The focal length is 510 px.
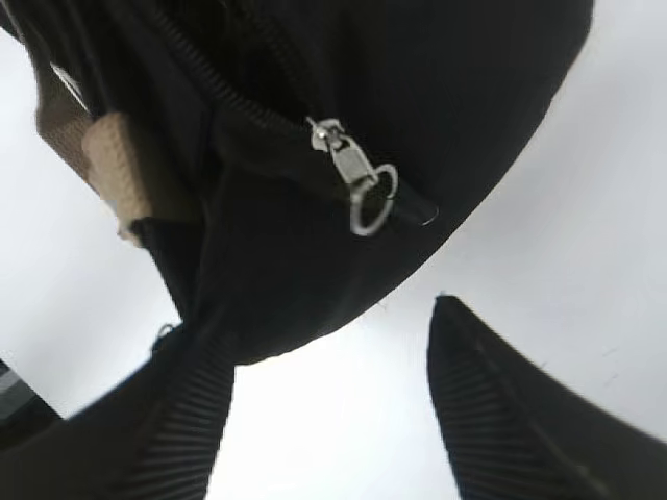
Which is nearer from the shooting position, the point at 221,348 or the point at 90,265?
the point at 221,348

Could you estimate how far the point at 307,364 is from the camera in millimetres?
307

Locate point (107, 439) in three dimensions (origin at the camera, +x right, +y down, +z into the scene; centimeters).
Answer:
(-3.0, 2.7, 6.7)

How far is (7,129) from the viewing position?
1.120 ft

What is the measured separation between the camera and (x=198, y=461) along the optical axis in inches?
3.71

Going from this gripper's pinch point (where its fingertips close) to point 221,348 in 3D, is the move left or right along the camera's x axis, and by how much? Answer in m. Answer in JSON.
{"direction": "left", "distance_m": 0.023}

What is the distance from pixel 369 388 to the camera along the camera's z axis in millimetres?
300

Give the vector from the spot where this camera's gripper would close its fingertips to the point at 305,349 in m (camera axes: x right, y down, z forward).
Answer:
(-0.017, 0.046, 0.186)

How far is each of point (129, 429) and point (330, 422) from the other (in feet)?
0.828

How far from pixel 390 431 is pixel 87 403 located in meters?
0.199

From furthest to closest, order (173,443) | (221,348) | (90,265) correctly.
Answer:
(90,265)
(221,348)
(173,443)

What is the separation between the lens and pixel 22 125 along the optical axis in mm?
339

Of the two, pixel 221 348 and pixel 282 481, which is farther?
pixel 282 481

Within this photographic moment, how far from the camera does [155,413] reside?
0.074 meters

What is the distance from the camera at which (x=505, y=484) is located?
76 mm

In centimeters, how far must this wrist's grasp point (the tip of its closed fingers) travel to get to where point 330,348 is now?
18.8

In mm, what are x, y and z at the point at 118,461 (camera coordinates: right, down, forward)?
(-26, 28, 62)

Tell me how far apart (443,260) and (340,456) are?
13.1 centimetres

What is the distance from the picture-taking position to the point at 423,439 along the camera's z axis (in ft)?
0.965

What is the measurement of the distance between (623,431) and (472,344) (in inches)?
1.14

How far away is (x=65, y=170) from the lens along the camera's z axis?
0.335 metres

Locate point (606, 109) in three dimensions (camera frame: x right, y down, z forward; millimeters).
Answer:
(142, -64, 272)

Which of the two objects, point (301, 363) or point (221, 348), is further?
point (301, 363)

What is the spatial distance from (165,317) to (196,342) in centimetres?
24.7

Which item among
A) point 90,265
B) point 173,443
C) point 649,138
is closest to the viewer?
point 173,443

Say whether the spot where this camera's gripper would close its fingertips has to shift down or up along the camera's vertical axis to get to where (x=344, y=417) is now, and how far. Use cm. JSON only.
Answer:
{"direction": "down", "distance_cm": 8.5}

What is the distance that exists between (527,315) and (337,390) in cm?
11.7
